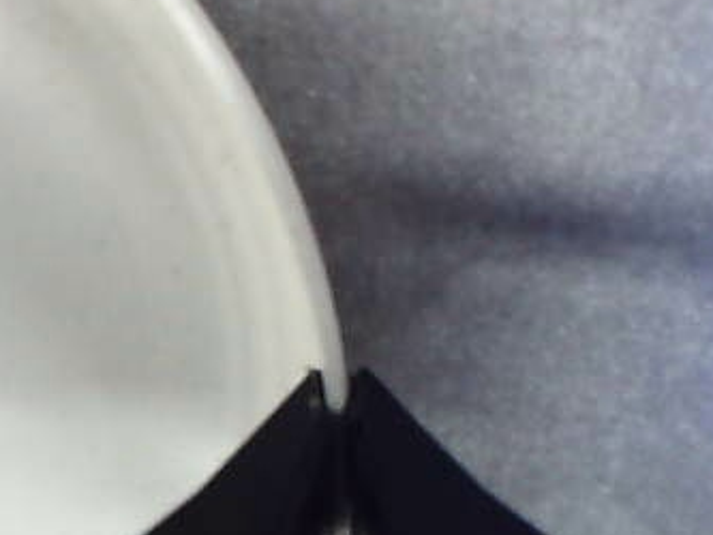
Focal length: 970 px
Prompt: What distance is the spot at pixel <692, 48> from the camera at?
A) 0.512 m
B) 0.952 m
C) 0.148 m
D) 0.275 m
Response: C)

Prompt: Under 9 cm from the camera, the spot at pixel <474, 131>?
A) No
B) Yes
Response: A)

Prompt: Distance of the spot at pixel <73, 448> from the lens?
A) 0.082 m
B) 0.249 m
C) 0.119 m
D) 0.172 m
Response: D)

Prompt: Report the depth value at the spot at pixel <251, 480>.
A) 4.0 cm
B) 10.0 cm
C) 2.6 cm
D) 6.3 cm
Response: B)

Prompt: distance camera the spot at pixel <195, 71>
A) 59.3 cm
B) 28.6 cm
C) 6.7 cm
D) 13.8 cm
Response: D)

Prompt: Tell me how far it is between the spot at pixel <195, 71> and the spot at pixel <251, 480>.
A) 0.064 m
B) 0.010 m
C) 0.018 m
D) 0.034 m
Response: A)

